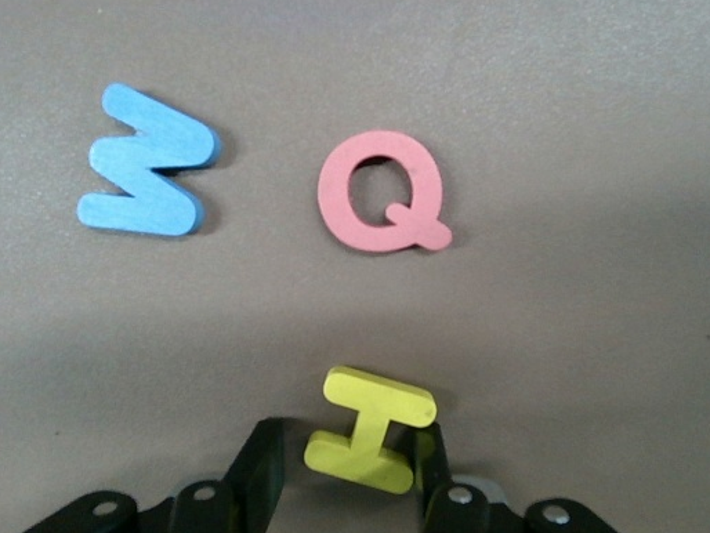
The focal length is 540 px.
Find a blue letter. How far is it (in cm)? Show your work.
Position in the image: (170, 140)
Endpoints: (136, 231), (165, 104)
Size in pixels = sqrt((165 - 136)^2 + (231 - 104)^2) = 130 px
Physical size: about 3.4 cm
Distance = focal length * physical size / size in pixels = 540 * 3.4 / 130 = 14.1 cm
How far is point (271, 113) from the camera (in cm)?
14.5
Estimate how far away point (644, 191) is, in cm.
14.6
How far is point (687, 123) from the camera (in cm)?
14.4
